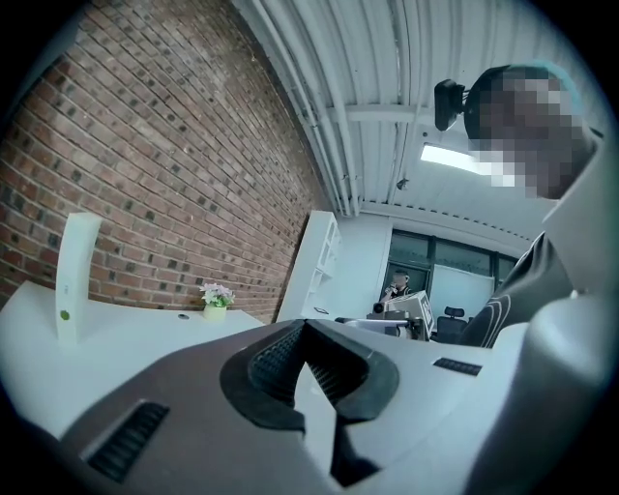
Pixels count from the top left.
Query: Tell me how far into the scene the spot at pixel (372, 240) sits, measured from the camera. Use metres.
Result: It's 2.608 metres away.
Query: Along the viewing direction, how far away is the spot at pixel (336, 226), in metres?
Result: Looks like 1.869 metres.
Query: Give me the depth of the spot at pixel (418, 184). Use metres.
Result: I'd estimate 1.899 metres.
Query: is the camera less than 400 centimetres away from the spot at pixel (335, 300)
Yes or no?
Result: yes
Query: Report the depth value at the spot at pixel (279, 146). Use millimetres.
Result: 1065 millimetres.
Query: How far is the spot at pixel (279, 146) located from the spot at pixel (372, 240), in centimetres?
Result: Somewhere around 225.0 centimetres.
